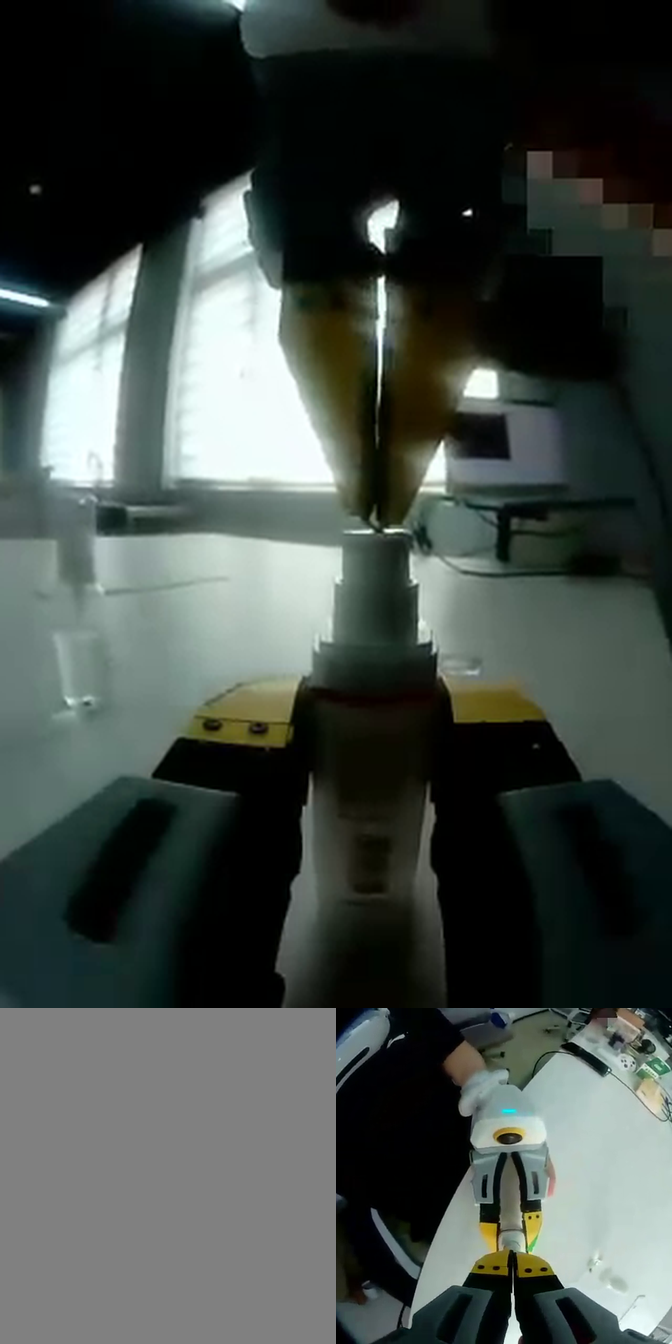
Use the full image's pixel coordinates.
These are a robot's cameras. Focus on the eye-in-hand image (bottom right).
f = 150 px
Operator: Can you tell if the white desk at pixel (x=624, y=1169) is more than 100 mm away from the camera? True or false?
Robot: true
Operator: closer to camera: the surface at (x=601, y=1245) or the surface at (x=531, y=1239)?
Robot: surface at (x=531, y=1239)
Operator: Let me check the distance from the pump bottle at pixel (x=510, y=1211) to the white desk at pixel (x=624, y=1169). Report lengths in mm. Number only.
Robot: 253
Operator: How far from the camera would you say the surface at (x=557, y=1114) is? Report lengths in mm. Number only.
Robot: 259
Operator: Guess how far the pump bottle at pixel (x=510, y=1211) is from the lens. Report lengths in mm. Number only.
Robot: 235
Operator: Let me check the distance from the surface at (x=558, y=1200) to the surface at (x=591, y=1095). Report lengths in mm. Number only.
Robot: 260
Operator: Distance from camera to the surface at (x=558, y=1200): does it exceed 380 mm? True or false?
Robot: false
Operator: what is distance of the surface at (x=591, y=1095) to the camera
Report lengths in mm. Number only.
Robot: 266
